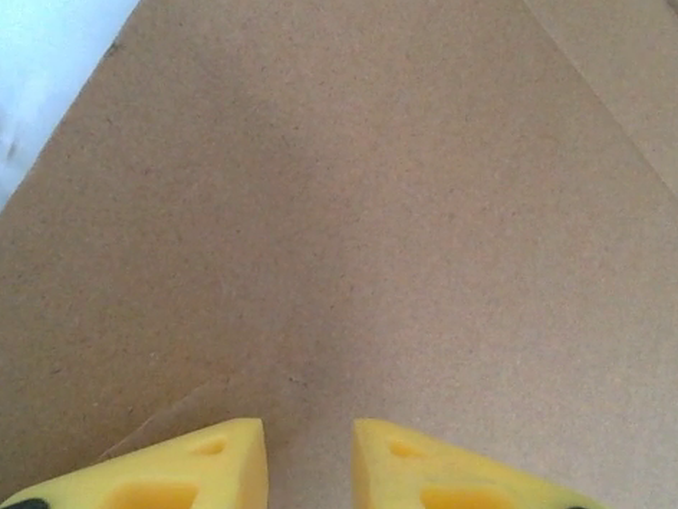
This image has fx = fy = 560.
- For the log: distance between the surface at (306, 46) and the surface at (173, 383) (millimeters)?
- Just about 68 millimeters.
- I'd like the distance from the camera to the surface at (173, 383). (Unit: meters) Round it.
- The camera is 0.09 meters from the surface at (173, 383).
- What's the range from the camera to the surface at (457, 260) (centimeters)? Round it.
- About 13 centimeters from the camera.
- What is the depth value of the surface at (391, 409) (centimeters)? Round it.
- 12 centimeters, roughly.
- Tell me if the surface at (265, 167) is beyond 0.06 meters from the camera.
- yep
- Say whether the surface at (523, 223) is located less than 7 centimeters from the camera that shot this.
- nope
